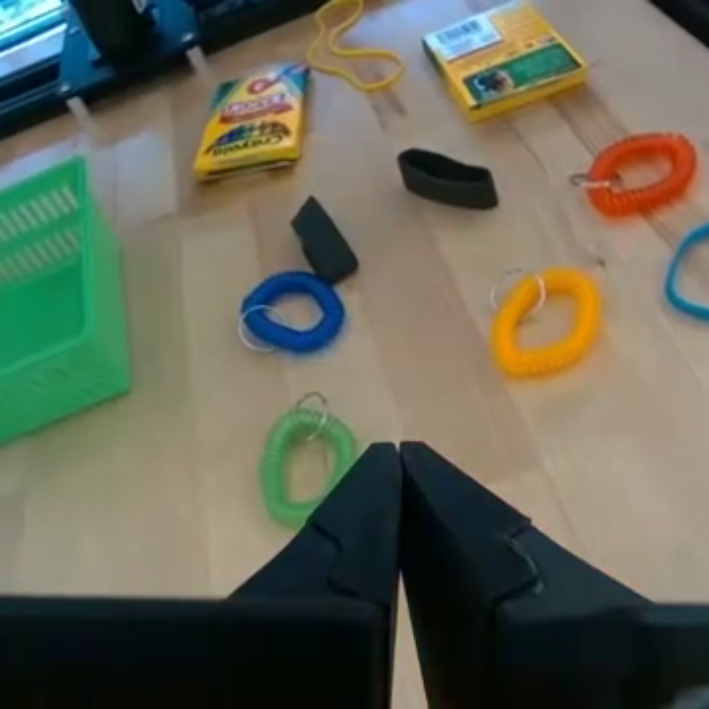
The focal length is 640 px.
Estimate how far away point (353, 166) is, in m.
0.390
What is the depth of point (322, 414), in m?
0.284
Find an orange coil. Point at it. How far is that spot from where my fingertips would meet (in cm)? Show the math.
Where the fingertips would meet: pixel (393, 472), depth ≈ 11.0 cm
Orange coil: pixel (650, 146), depth ≈ 32.1 cm
Forward = object depth − fingertip depth = 32.1 − 11.0 = 21.1 cm
Right of the fingertips ≈ 15.0 cm
Down from the fingertips ≈ -12.7 cm
Straight-line distance = √(forward² + right² + down²) = √(21.1² + 15.0² + (-12.7)²) = 28.8 cm
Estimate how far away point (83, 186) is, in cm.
36.4
